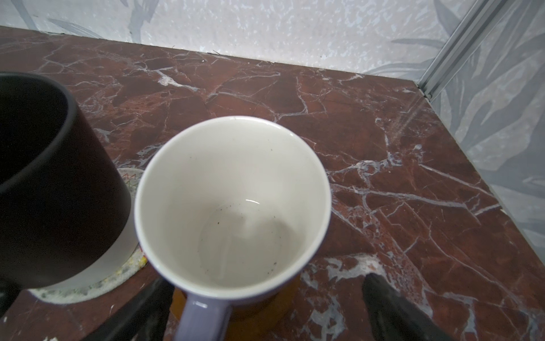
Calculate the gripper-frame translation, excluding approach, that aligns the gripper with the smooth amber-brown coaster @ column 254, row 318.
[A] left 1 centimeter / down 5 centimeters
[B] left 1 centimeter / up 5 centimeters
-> A
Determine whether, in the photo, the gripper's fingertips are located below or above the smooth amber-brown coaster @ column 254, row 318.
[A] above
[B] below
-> A
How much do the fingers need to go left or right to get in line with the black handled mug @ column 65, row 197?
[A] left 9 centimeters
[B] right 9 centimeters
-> A
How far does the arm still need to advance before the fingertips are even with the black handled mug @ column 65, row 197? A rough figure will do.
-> 1 centimeter
